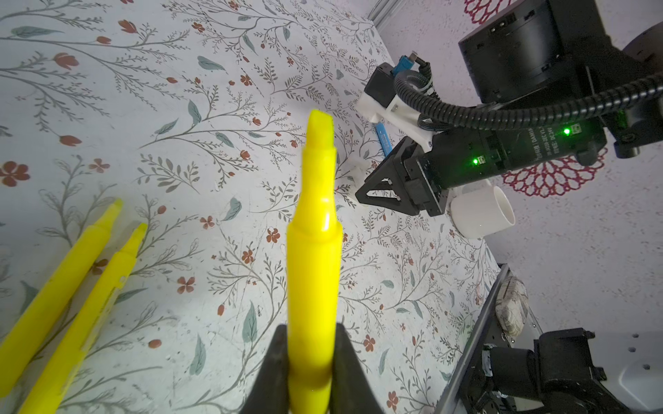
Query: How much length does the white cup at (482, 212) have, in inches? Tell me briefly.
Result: 5.1 inches.
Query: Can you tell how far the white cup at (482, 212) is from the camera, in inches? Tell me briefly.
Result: About 18.4 inches.
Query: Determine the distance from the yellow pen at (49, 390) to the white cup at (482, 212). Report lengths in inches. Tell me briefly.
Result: Roughly 23.4 inches.
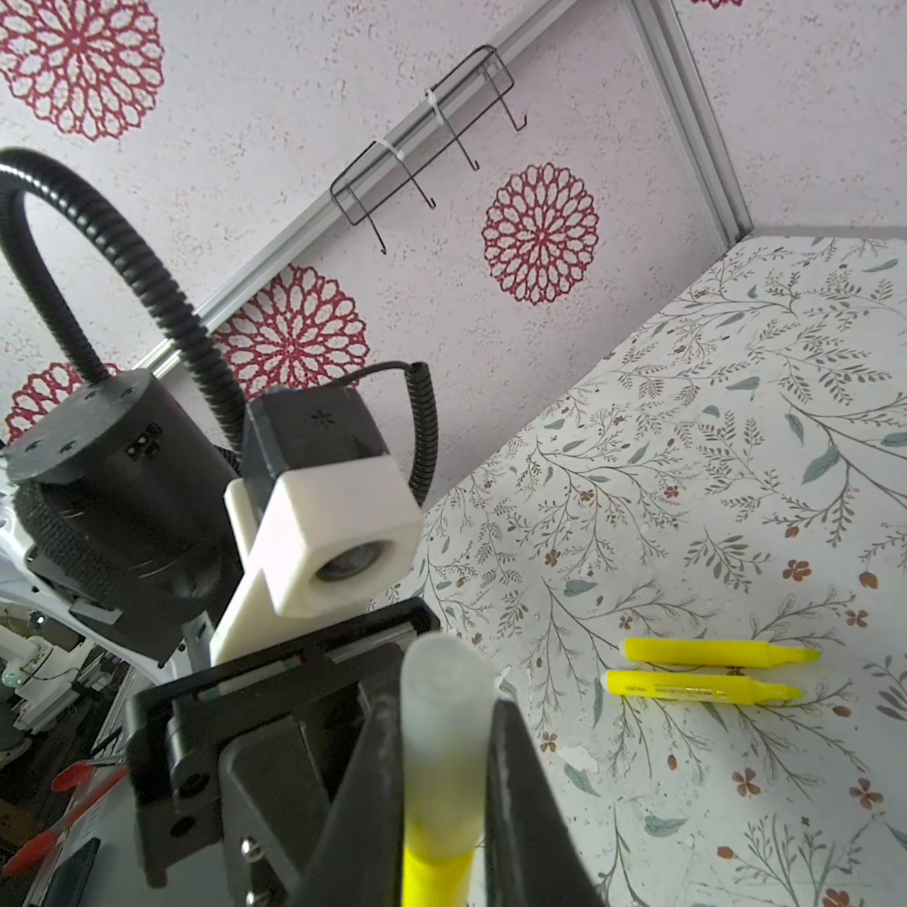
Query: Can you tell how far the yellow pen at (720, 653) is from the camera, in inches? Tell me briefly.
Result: About 13.3 inches.
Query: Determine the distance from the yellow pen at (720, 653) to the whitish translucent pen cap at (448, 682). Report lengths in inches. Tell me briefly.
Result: Roughly 13.0 inches.
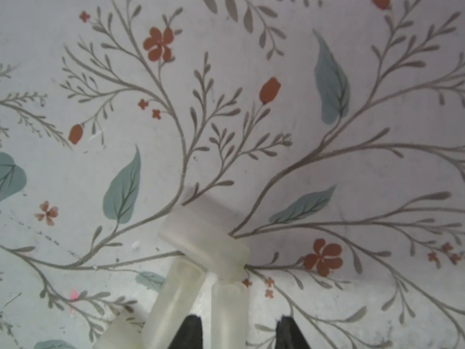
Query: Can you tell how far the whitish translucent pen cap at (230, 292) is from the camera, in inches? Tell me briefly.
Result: About 4.6 inches.
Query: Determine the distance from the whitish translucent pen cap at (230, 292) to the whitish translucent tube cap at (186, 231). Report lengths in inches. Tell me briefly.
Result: Roughly 1.2 inches.
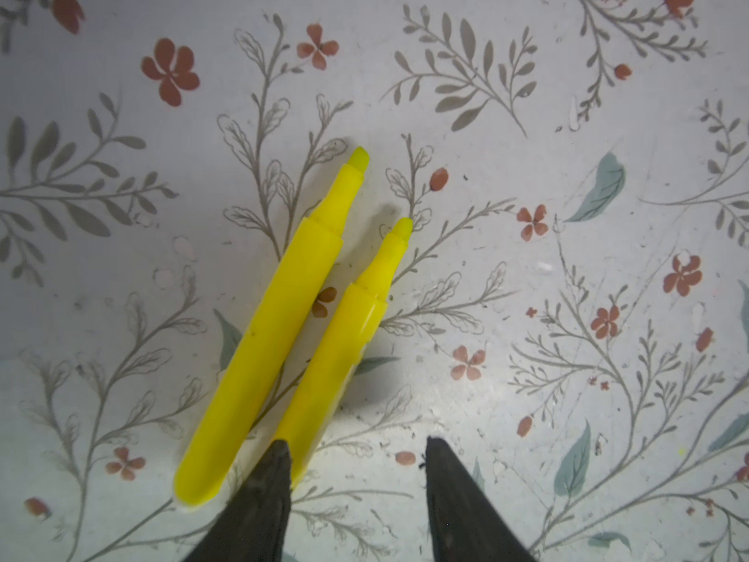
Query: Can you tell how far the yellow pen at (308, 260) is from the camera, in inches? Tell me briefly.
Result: About 3.7 inches.
